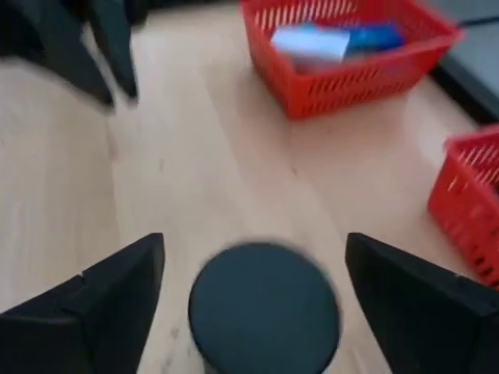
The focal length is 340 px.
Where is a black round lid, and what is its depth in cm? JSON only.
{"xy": [265, 305], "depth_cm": 8.9}
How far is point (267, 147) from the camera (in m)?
0.254
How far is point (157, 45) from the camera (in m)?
0.328
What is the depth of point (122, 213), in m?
0.221
